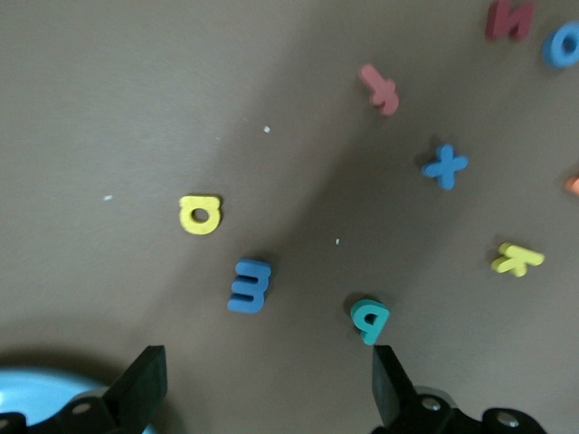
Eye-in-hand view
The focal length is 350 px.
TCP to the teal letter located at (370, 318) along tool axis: 9.5 cm.
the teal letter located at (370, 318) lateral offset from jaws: Right 6.8 cm.
